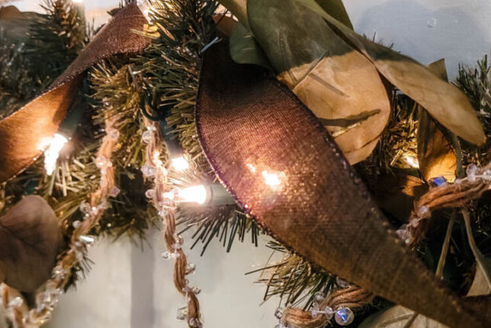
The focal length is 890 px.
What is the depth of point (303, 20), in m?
0.512
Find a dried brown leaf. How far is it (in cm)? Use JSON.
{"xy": [28, 242], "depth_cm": 69.4}
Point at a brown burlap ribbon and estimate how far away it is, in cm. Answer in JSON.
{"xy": [45, 107], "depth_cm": 62.6}
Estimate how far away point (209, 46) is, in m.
0.555
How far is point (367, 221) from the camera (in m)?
0.443
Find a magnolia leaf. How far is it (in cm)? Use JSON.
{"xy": [410, 77], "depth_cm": 47.9}
